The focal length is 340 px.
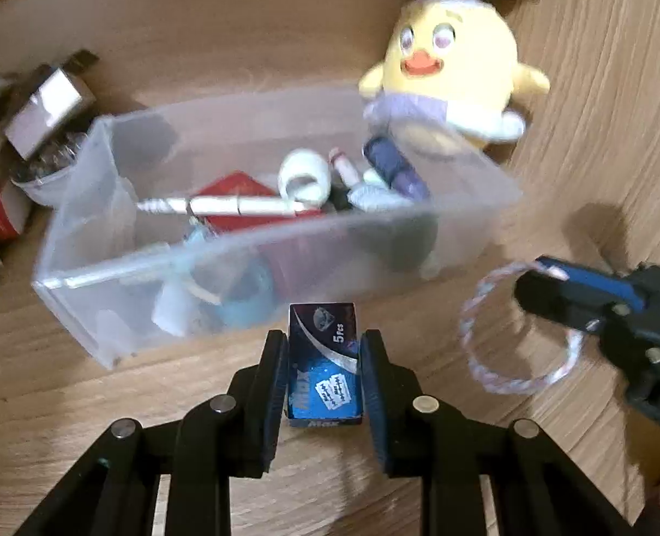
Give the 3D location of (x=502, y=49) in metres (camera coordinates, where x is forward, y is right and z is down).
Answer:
(0.234, 0.163, -0.202)

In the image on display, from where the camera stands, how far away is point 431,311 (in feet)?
0.676

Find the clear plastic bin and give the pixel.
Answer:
(70, 279)

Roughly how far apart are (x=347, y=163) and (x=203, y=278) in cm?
18.5

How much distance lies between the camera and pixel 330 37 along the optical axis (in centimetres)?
30.7

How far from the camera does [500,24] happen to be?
23.0cm

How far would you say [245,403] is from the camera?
3.23 inches

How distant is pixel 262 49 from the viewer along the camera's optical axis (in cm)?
28.9

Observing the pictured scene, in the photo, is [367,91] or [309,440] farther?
[367,91]

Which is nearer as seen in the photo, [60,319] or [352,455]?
[60,319]

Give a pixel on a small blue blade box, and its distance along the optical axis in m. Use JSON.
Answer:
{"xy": [324, 365], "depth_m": 0.120}

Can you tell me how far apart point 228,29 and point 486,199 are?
0.284 metres

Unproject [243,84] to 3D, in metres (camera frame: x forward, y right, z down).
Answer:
(0.310, -0.092, -0.194)

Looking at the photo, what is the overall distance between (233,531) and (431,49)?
0.377 meters

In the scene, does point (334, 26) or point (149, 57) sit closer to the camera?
point (149, 57)

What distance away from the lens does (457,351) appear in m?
0.188

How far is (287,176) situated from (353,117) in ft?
0.322

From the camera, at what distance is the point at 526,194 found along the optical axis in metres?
0.319

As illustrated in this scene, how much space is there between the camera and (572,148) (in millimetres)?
269

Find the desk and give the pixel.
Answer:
(52, 421)
